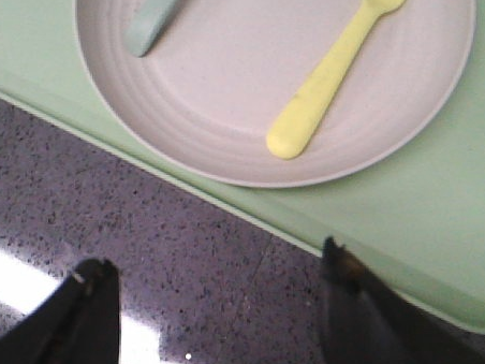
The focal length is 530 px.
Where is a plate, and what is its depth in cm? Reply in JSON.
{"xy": [265, 12], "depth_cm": 32.9}
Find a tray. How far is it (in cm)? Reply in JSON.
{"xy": [449, 218], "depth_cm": 28.8}
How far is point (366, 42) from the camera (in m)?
0.321
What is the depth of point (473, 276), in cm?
27.8
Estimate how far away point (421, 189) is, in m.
0.293
